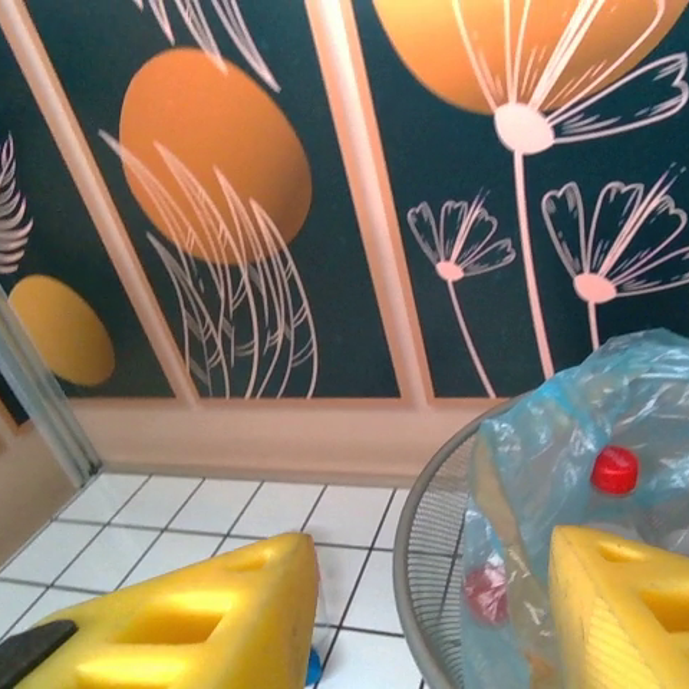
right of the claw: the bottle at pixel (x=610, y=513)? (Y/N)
Y
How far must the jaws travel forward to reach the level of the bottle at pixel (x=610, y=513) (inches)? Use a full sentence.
The fingertips would come level with the bottle at pixel (x=610, y=513) after a forward move of 8.4 inches.
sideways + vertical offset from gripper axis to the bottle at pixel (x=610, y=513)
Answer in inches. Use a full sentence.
It's 4.8 inches to the right and 7.3 inches down in the gripper's frame.
